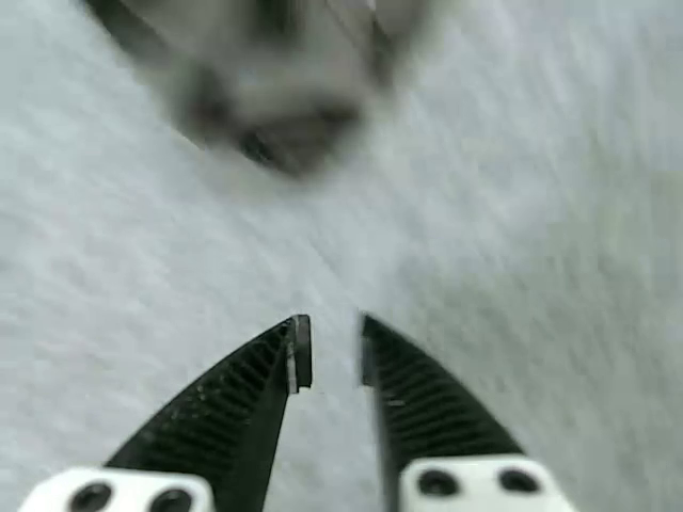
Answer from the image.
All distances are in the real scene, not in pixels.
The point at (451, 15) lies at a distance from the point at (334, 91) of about 4.9 cm.
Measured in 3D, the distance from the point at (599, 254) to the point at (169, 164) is 16.0 cm.
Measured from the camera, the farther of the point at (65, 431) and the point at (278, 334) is the point at (65, 431).
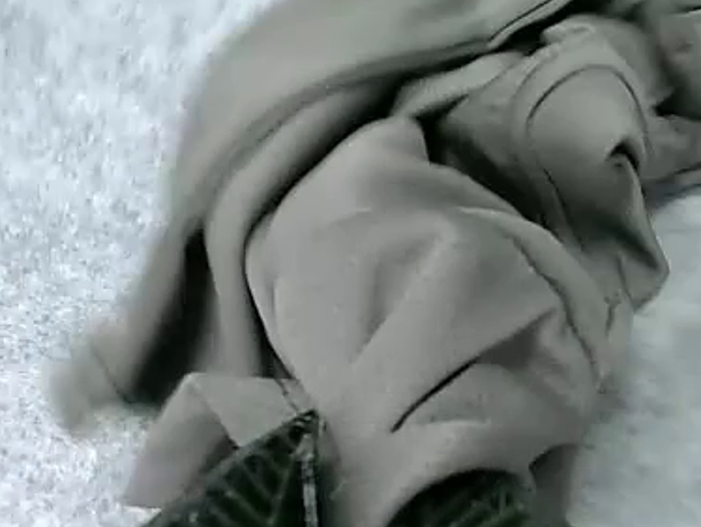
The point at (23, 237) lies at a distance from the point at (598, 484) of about 18.5 cm.
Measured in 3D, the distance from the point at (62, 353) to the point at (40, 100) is 7.7 cm.
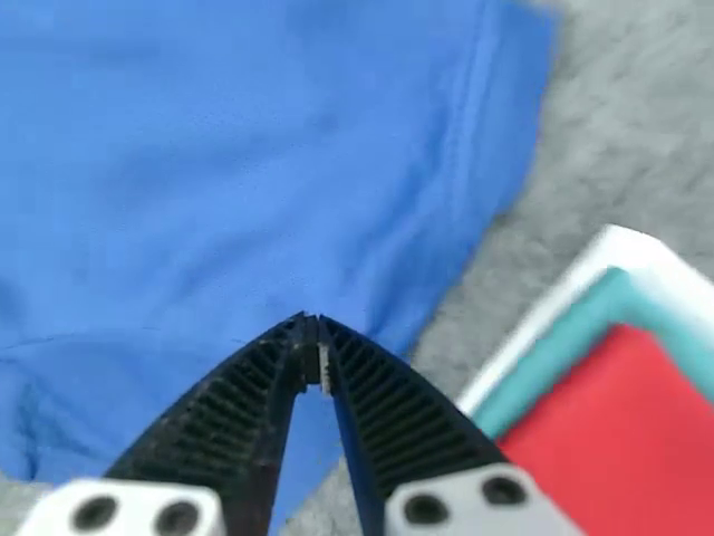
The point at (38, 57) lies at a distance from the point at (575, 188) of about 17.0 cm.
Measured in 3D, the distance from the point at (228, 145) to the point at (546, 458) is 13.6 cm.
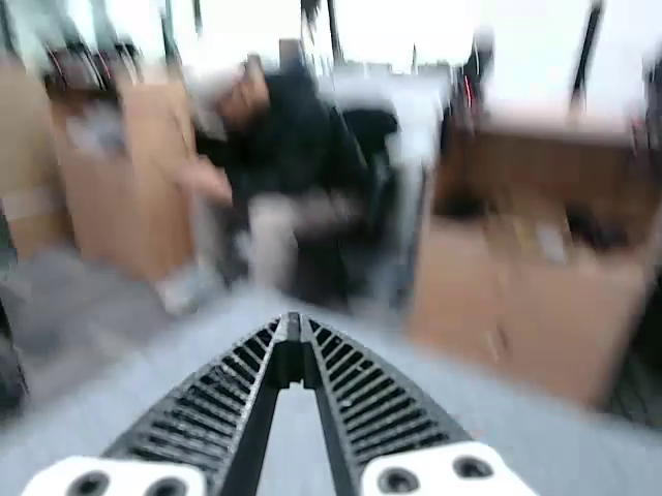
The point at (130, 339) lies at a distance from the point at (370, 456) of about 173.1 cm.
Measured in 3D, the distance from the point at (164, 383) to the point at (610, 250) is 89.1 cm.
